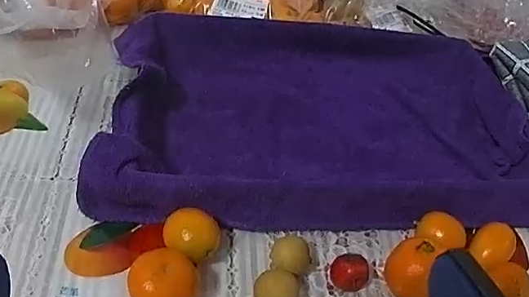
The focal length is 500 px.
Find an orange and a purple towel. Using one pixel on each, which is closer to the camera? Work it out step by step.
Orange: at (162, 277), depth ≈ 26.0 cm
Purple towel: at (271, 126), depth ≈ 39.9 cm
Depths: 26.0 < 39.9
Closer: orange
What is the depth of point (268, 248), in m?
0.31
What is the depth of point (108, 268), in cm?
29.1
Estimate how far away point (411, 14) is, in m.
0.51
